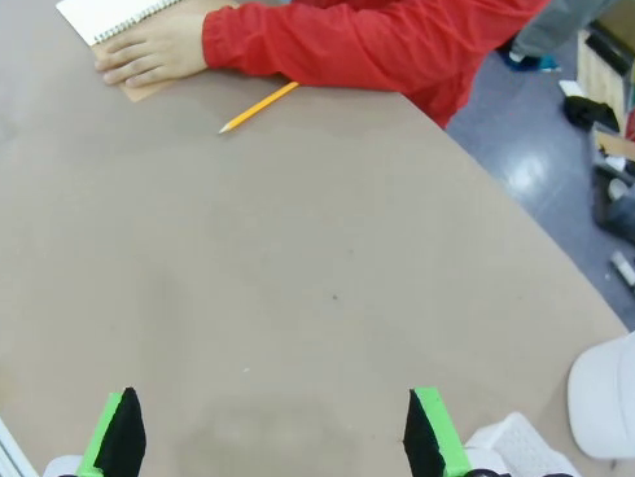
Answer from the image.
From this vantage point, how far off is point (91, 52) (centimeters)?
About 55.8cm from the camera.
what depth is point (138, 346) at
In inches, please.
Somewhere near 16.5in.
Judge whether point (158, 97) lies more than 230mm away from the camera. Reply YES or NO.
YES
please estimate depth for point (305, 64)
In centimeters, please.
The camera is 53.0cm from point (305, 64).
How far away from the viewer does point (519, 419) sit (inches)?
Close to 14.3in.
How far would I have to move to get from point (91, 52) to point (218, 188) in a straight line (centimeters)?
Close to 29.2cm.
